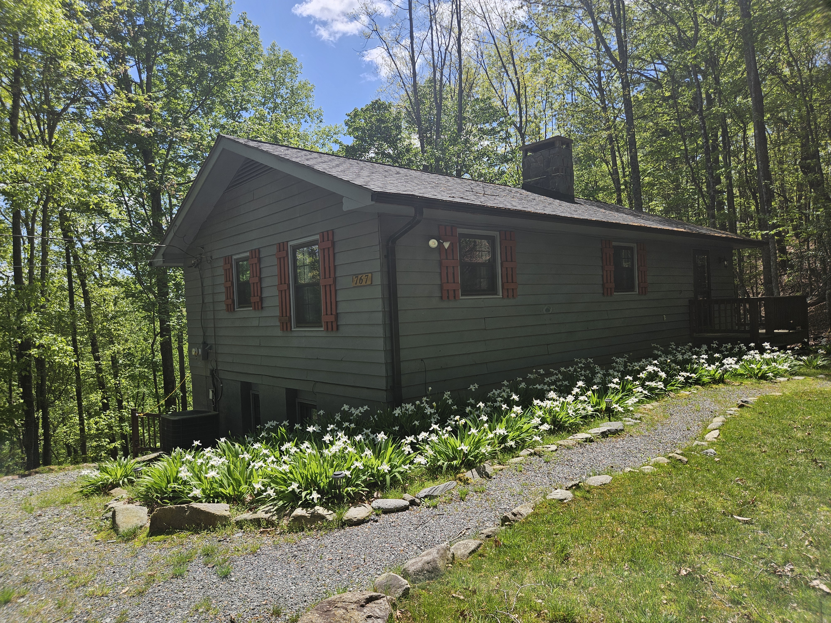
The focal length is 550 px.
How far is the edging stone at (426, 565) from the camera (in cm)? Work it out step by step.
Endpoints: (403, 576), (451, 550)
True size ≈ 33.1 cm
Size in pixels = √((451 − 403)² + (576 − 550)²) = 55 px
Distance = focal length × true size / size in pixels = 550 × 33.1 / 55 = 331.0 cm
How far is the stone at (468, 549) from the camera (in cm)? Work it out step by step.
Endpoints: (453, 556), (481, 541)
True size ≈ 20.5 cm
Size in pixels = √((481 − 453)² + (556 − 541)²) = 32 px
Distance = focal length × true size / size in pixels = 550 × 20.5 / 32 = 352.3 cm
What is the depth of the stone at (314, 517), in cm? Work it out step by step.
Endpoints: (289, 518), (334, 514)
True size ≈ 35.2 cm
Size in pixels = √((334 − 289)² + (518 − 514)²) = 45 px
Distance = focal length × true size / size in pixels = 550 × 35.2 / 45 = 430.2 cm
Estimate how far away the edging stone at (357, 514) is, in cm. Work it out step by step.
Endpoints: (342, 518), (372, 511)
True size ≈ 24.1 cm
Size in pixels = √((372 − 342)² + (518 − 511)²) = 31 px
Distance = focal length × true size / size in pixels = 550 × 24.1 / 31 = 427.6 cm
